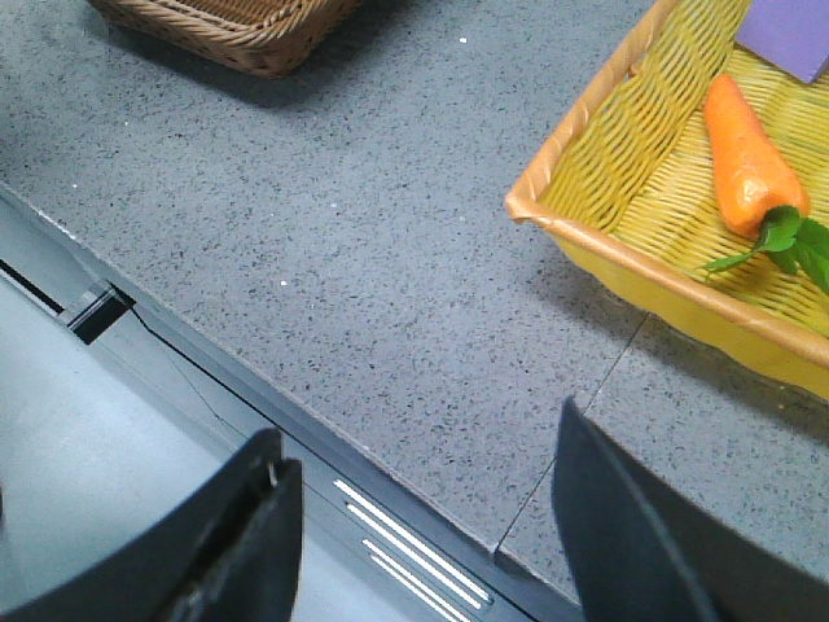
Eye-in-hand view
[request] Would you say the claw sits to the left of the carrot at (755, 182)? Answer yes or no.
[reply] yes
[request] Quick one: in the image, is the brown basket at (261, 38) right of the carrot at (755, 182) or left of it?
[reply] left
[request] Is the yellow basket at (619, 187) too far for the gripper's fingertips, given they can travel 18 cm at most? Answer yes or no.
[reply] yes
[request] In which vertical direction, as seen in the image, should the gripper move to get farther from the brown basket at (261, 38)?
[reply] down
